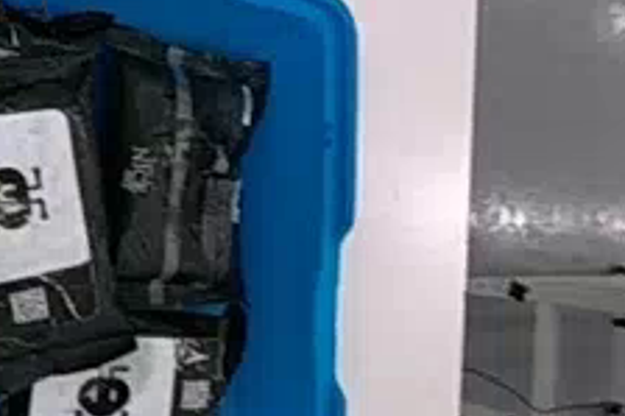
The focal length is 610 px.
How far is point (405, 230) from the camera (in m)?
0.43
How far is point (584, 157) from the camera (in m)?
1.92
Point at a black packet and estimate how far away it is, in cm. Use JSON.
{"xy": [188, 104], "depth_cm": 30.2}
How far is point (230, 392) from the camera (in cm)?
35.5
